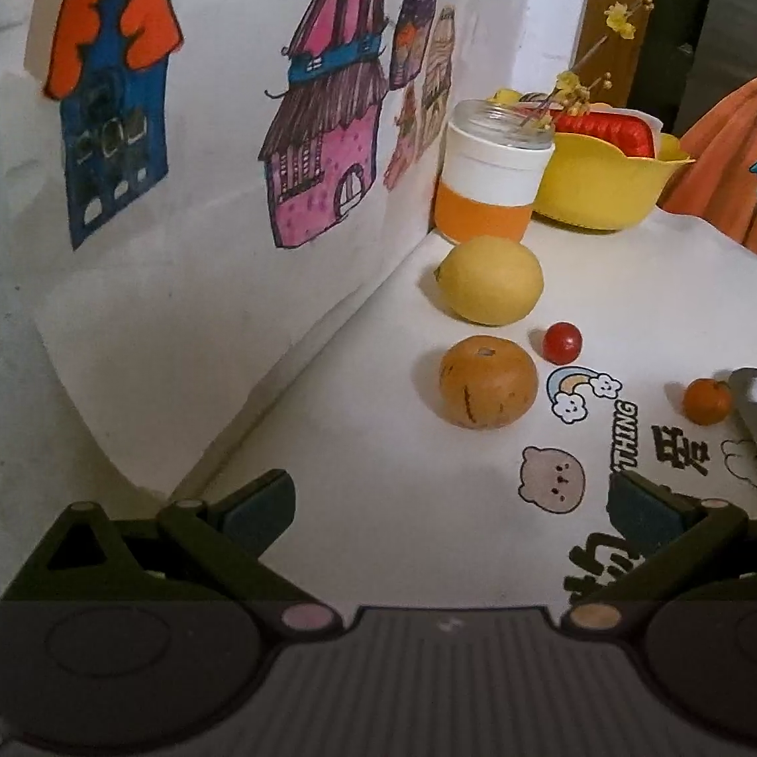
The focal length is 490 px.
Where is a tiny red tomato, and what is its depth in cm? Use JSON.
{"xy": [561, 342], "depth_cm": 28.4}
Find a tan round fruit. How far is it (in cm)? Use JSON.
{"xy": [489, 381], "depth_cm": 21.7}
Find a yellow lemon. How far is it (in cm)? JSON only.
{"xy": [491, 281], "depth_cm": 28.0}
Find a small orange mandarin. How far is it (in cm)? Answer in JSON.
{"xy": [707, 401], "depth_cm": 26.2}
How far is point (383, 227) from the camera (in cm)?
26.0
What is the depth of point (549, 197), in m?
0.429
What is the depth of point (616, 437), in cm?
25.3
